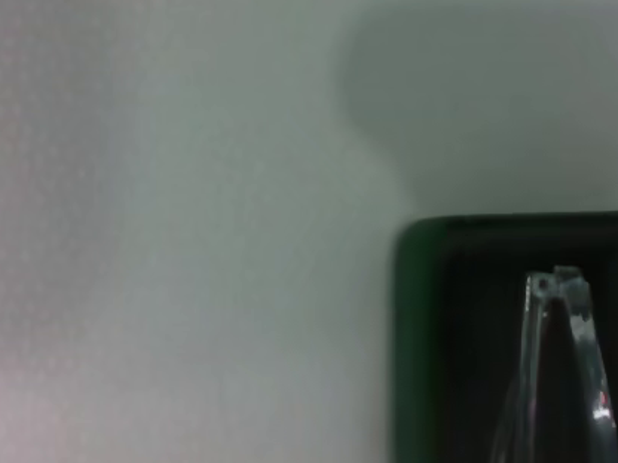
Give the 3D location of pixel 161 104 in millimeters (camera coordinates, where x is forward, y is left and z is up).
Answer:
(199, 32, 28)

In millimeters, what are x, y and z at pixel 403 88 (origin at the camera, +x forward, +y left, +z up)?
(213, -23, 34)

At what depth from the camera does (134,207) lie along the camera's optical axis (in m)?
0.197

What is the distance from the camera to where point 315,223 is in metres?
0.207

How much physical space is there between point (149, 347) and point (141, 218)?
0.091ft

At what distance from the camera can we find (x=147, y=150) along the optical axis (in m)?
0.198

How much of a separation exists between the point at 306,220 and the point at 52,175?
0.181 feet

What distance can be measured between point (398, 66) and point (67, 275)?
0.291ft

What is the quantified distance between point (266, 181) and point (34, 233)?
0.050 m

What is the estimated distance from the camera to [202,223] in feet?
0.659

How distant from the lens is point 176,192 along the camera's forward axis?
0.199 metres

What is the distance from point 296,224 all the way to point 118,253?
39mm

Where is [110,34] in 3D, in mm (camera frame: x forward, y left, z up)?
(197, 42, 42)

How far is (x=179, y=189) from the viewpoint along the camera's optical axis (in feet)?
0.655

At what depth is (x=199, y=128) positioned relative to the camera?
0.201 m

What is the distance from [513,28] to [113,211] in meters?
0.107

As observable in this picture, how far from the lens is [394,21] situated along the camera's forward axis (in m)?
0.213

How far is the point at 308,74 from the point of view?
20.7cm
